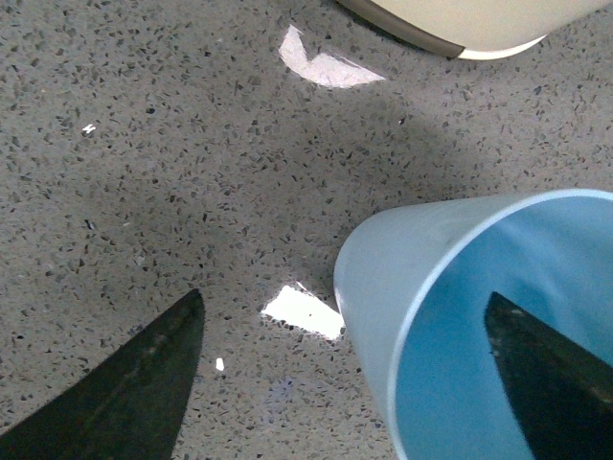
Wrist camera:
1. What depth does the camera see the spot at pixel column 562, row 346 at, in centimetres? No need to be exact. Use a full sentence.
The spot at pixel column 562, row 346 appears at a camera distance of 8 cm.
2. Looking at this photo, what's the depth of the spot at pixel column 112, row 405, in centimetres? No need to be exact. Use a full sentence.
The spot at pixel column 112, row 405 has a depth from the camera of 6 cm.
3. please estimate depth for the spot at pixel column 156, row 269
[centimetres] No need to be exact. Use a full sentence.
In this image, the depth of the spot at pixel column 156, row 269 is roughly 14 cm.
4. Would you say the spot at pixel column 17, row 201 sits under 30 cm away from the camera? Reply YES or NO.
YES
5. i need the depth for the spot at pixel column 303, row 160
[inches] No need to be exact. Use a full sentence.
The distance from the camera to the spot at pixel column 303, row 160 is 6 in.
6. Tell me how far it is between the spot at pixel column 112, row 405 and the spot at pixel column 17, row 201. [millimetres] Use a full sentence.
Taking depth into account, the spot at pixel column 112, row 405 and the spot at pixel column 17, row 201 are 100 mm apart.
